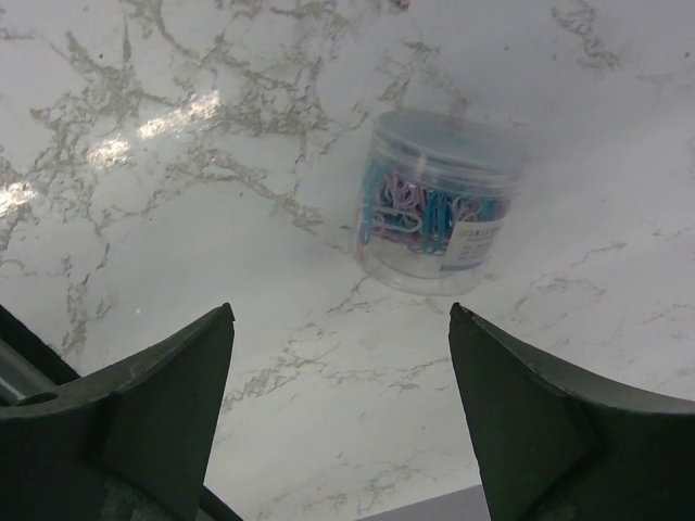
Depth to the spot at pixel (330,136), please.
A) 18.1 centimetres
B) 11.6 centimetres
A)

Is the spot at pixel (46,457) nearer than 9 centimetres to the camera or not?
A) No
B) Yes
B)

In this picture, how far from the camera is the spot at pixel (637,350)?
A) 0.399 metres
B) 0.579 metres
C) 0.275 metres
C)

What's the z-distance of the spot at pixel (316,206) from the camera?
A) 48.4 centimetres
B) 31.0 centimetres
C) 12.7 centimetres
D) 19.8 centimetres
D)

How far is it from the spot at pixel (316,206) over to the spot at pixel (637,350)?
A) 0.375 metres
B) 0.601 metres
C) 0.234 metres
C)

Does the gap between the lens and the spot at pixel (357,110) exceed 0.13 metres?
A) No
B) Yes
B)

